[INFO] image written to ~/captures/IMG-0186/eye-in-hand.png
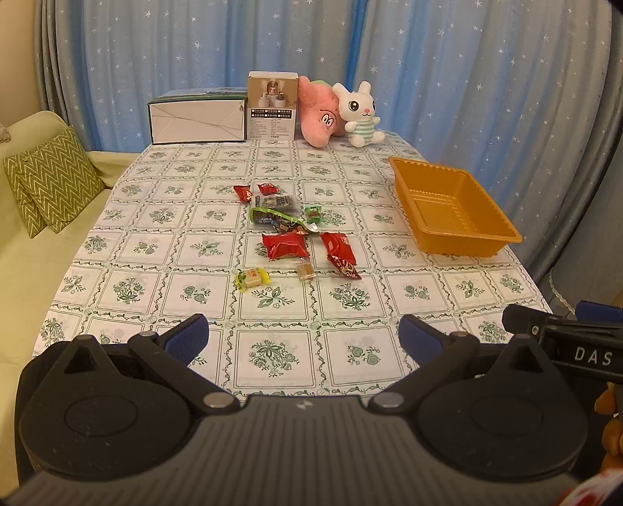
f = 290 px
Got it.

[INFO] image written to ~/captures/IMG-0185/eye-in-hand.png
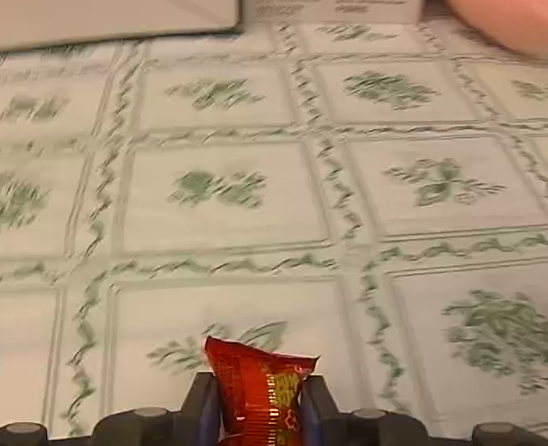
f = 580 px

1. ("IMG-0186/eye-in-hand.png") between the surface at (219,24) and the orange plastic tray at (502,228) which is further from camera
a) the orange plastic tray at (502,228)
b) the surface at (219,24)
b
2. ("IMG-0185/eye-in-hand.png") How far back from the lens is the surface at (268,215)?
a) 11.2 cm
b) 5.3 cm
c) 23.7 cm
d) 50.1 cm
c
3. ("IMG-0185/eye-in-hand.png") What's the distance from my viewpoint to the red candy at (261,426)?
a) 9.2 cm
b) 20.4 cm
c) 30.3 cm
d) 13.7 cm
d
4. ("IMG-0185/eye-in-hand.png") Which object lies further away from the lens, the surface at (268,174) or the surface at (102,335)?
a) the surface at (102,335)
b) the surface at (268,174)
b
